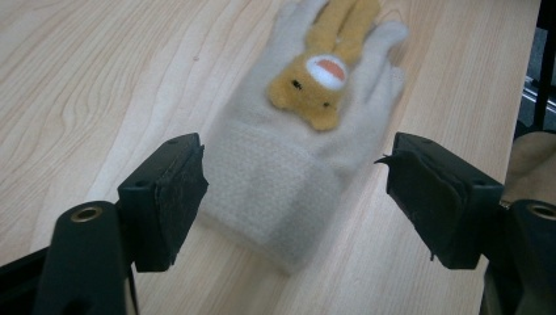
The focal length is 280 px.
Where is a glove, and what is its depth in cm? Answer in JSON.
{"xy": [282, 167], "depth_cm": 13.6}
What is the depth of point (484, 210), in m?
0.070
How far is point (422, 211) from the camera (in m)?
0.087
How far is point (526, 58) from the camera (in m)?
0.237
